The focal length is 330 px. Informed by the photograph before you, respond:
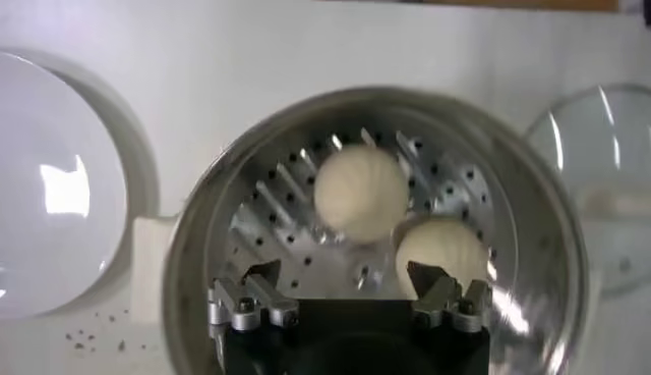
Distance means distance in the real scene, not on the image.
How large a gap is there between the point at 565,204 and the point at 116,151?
454 mm

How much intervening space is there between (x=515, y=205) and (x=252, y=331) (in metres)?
0.243

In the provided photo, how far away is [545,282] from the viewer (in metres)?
0.268

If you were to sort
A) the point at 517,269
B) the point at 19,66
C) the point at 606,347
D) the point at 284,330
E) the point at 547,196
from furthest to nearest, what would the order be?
the point at 606,347, the point at 19,66, the point at 517,269, the point at 547,196, the point at 284,330

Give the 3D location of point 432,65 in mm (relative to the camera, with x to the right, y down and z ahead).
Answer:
(131, -155, 419)

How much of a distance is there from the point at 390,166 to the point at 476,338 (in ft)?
0.462

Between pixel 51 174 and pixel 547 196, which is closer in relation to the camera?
pixel 547 196

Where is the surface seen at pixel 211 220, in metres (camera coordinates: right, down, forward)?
(-0.098, 0.026, 0.275)

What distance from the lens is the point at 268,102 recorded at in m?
0.416

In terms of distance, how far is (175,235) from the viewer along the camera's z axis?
0.221 m

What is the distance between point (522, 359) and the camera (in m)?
0.271

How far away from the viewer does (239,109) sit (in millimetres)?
416

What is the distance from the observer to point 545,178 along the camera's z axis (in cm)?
22.4

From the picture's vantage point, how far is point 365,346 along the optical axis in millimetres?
132

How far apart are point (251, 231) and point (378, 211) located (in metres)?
0.117

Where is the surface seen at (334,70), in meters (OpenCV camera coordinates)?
(0.006, -0.147, 0.415)

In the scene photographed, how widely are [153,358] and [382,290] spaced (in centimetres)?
35.9

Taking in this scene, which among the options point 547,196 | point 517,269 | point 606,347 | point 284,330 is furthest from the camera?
point 606,347

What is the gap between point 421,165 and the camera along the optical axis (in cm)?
29.2

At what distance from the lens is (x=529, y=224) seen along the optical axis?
0.906 feet

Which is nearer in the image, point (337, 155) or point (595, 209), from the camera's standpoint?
point (337, 155)

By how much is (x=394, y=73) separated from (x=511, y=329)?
307 millimetres

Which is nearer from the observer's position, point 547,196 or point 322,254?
point 547,196
